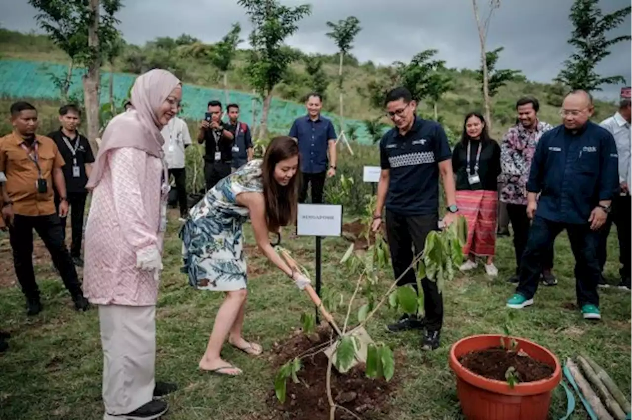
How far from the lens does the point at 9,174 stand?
3.71 meters

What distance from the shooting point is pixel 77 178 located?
15.3 feet

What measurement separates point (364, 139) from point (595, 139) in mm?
14748

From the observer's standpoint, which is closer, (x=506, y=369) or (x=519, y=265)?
(x=506, y=369)

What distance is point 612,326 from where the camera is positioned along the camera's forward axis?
3.56 meters

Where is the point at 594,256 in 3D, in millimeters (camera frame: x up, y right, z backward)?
(-338, 2035, -3592)

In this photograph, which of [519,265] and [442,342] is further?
[519,265]

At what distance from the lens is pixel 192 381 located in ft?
9.26

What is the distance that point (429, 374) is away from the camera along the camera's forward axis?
9.34 ft

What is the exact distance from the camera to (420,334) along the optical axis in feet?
11.1

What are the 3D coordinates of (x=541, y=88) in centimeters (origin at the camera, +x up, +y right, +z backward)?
(707, 1309, -2852)

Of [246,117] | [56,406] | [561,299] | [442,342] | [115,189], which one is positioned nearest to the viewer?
[115,189]

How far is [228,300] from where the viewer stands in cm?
278

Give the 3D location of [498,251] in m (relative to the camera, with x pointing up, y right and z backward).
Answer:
(-0.48, 2.11, -5.66)

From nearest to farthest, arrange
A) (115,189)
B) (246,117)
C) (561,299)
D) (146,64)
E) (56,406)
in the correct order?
(115,189) < (56,406) < (561,299) < (246,117) < (146,64)

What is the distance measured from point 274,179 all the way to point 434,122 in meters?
1.20

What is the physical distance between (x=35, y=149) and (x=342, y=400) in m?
3.03

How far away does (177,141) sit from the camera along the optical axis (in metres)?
6.45

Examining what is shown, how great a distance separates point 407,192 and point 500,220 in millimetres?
3710

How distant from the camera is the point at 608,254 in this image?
220 inches

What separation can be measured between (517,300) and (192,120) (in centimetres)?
1431

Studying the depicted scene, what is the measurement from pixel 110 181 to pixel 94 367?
4.70ft

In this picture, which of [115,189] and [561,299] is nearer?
[115,189]
